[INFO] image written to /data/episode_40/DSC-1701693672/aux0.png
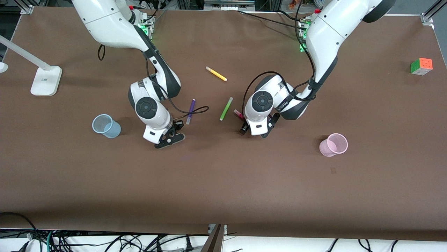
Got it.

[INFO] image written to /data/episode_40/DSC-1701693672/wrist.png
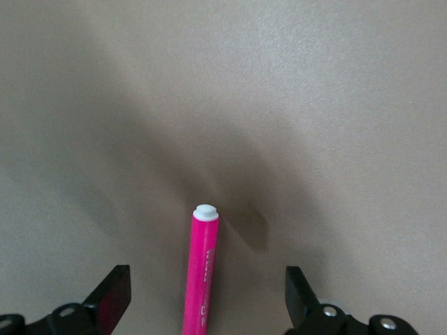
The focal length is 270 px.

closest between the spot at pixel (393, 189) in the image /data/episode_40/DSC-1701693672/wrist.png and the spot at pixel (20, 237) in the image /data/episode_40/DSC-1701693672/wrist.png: the spot at pixel (393, 189) in the image /data/episode_40/DSC-1701693672/wrist.png
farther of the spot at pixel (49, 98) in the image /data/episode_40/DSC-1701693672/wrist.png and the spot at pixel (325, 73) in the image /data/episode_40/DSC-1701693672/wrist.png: the spot at pixel (49, 98) in the image /data/episode_40/DSC-1701693672/wrist.png
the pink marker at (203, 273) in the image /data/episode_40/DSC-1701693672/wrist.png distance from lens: 15.6 cm
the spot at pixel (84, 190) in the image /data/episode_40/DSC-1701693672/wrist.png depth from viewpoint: 17.2 cm
